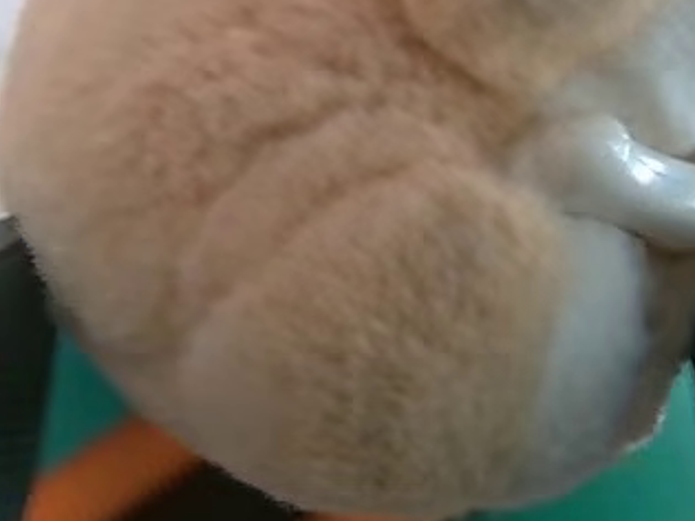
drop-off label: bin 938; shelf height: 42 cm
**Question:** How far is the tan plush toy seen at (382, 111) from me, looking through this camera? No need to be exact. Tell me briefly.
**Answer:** About 7 cm.

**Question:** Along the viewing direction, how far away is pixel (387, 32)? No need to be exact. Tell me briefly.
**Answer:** About 7 cm.

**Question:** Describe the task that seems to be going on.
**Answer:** A soft, furry object seems to be getting handled or approached up close, though the exact task isn't clear.

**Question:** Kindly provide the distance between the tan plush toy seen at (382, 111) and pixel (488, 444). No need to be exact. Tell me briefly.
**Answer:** Somewhere around 3 cm.

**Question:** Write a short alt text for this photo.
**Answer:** Blurry close-up of tan, furry plush

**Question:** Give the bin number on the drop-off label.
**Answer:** Bin 938

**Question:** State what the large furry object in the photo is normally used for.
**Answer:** It looks like a soft toy, normally used for play, cuddling or decoration.

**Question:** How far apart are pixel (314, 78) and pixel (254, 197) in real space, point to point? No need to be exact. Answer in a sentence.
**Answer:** They're about 1 cm apart.

